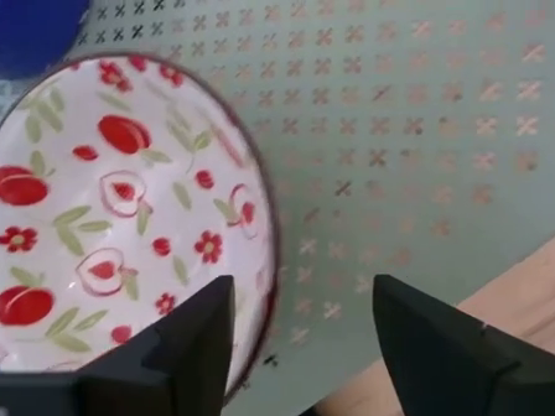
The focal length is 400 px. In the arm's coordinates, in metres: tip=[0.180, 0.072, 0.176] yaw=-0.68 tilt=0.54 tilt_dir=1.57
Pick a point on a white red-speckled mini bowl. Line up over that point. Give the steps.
White red-speckled mini bowl: pixel (112, 229)
Going straight down, the gripper lands at: (342, 283)
Error right in the picture ≈ -0.081 m
Error up in the picture ≈ 0.021 m
Picture right, in the arm's axes = (cos(yaw), sin(yaw)) = (cos(-0.68), sin(-0.68)) = (0.778, -0.629)
Picture up, in the arm's axes = (-sin(yaw), cos(yaw)) = (0.629, 0.778)
Move = error right × picture right + error up × picture up = -0.081 × (0.778, -0.629) + 0.021 × (0.629, 0.778) = (-0.050, 0.067) m
Target = tip + move = (0.180, 0.072) + (-0.050, 0.067) = (0.130, 0.139) m
Length of the move = √((-0.050)² + 0.067²) = 0.084 m
Lined up before the move (within 0.02 m)? 0.084 ≥ 0.02, so no
